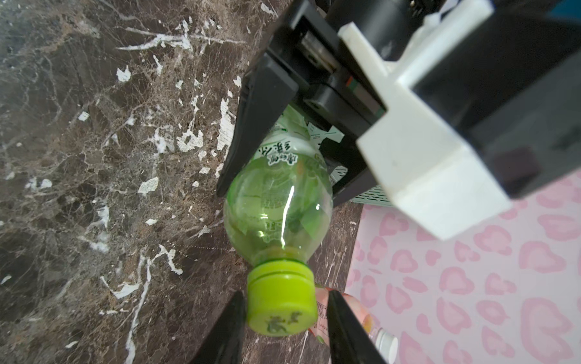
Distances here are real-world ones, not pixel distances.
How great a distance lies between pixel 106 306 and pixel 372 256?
60.1 centimetres

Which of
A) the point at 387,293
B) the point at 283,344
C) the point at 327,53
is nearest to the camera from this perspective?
the point at 327,53

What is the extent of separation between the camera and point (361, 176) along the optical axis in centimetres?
13.5

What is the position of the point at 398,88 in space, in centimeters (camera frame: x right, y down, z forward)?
(3.2, -2.6, 6.4)

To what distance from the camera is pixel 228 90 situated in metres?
0.313

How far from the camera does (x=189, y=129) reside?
275 millimetres

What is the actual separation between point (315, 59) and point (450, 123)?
7.6 cm

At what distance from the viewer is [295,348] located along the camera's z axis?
45.9 cm

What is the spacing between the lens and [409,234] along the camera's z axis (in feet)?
1.968

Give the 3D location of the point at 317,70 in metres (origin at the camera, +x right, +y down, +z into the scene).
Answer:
(0.014, -0.054, 0.112)

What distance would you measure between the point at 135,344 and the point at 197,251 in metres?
0.110

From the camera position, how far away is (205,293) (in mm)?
304

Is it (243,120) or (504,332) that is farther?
(504,332)

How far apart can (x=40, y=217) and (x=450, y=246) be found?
2.353 feet

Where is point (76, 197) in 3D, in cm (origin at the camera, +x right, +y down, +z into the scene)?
(-20.6, 1.3, 20.2)

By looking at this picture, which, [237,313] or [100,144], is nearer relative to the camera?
[237,313]

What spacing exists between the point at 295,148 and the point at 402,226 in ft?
1.989

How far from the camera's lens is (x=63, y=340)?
20.1 cm

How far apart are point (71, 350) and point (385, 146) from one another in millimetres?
323

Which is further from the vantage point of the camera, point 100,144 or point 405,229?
point 405,229

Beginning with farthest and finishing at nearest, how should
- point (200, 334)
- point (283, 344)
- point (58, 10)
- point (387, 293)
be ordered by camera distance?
point (387, 293) → point (283, 344) → point (200, 334) → point (58, 10)

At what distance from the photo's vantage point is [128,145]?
9.05 inches

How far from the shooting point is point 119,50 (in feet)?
0.721
